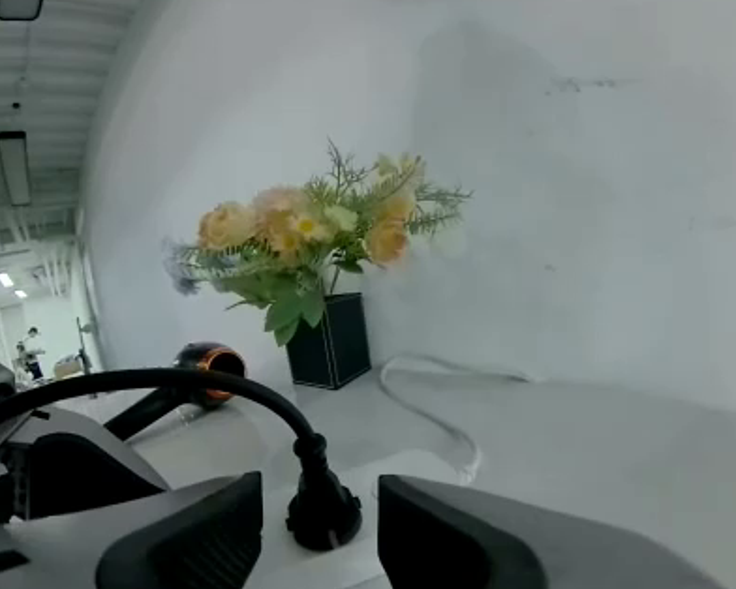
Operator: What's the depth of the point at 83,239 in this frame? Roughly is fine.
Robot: ~75 inches.
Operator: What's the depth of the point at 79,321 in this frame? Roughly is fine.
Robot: ~93 inches.
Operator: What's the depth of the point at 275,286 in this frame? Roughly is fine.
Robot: ~11 inches.
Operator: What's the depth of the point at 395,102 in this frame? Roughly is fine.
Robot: ~14 inches.
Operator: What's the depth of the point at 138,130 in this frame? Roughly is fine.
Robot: ~34 inches.
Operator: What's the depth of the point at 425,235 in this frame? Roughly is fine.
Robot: ~15 inches.
